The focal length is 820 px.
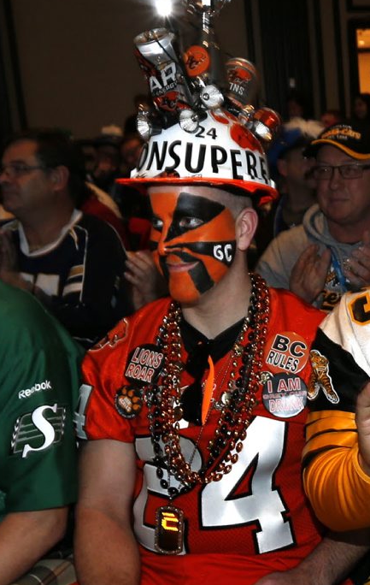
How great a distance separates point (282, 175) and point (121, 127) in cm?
628

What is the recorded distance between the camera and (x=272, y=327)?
7.90ft

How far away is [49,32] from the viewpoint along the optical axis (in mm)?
10899

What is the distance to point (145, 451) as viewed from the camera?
7.86 ft

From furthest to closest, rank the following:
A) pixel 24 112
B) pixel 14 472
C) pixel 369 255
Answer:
pixel 24 112 > pixel 369 255 > pixel 14 472

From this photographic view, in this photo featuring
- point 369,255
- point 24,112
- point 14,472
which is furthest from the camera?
point 24,112

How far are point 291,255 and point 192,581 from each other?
2.14 metres

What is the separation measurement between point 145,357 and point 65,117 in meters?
9.13

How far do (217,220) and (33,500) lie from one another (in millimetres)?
936

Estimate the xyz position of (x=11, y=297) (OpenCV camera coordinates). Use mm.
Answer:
(-490, 13, 2313)

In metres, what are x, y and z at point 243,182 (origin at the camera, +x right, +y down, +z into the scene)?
(0.17, -0.32, 2.36)

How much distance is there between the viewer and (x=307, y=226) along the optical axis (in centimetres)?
405

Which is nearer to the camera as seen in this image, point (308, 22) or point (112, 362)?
point (112, 362)

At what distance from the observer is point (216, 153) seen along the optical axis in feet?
7.68

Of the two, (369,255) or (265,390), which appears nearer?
(265,390)

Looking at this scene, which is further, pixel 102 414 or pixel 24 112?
pixel 24 112

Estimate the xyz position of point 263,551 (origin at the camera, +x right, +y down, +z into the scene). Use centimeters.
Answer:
(22, 72, 226)

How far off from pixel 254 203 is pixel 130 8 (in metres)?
9.22

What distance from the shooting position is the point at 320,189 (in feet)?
12.8

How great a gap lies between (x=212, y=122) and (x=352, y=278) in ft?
4.31

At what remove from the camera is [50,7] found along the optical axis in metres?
10.8

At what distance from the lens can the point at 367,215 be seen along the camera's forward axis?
3.85 meters

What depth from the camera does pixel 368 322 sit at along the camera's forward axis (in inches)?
77.2
